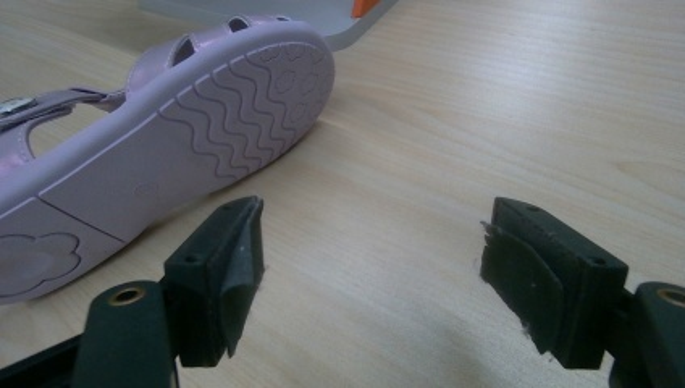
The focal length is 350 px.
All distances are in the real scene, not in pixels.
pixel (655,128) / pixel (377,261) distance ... 6 in
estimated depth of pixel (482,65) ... 8 in
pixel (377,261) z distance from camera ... 6 in
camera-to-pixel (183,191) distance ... 6 in
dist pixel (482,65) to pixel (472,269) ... 5 in
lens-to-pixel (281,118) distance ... 6 in
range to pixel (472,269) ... 5 in
